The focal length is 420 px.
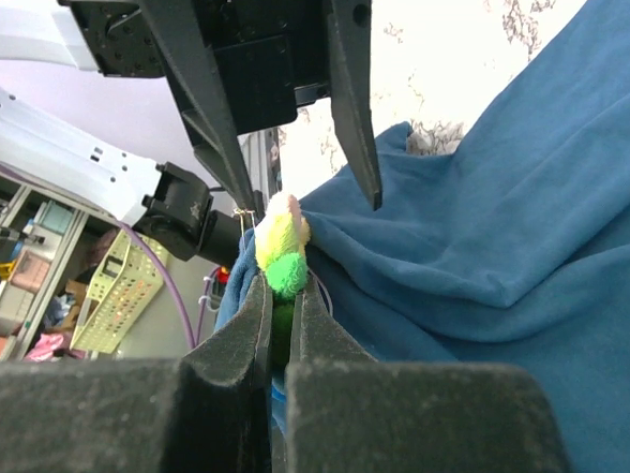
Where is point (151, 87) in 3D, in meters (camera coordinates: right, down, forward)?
(-0.270, -0.246, 0.683)

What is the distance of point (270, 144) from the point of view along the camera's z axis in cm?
68.4

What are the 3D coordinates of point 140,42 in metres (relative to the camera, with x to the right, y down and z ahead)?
(-0.113, -0.126, 0.268)

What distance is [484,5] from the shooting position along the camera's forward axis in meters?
0.367

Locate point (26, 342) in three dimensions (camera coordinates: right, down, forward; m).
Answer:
(-1.336, 0.491, 1.905)

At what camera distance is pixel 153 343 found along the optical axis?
71.7 cm

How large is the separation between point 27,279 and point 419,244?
2.430m

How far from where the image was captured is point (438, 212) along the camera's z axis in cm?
29.1

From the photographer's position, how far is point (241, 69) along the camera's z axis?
0.672 feet

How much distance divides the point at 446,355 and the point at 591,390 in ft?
0.207

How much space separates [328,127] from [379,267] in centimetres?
36.5

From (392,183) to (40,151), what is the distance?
335 millimetres

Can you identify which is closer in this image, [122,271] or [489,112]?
[489,112]

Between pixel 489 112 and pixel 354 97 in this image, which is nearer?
pixel 354 97

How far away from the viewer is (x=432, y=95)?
37.5cm

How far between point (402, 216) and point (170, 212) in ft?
0.903

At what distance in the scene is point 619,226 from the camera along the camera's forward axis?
0.201 meters

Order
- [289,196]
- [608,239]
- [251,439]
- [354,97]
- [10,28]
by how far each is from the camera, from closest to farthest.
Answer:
[251,439] < [289,196] < [354,97] < [608,239] < [10,28]

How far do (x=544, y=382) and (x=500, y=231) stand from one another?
0.755ft

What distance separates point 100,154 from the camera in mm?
426

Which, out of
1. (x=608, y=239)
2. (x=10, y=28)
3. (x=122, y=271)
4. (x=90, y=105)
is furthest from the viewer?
(x=122, y=271)

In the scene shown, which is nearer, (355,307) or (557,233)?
(355,307)

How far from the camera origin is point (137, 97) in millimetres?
689
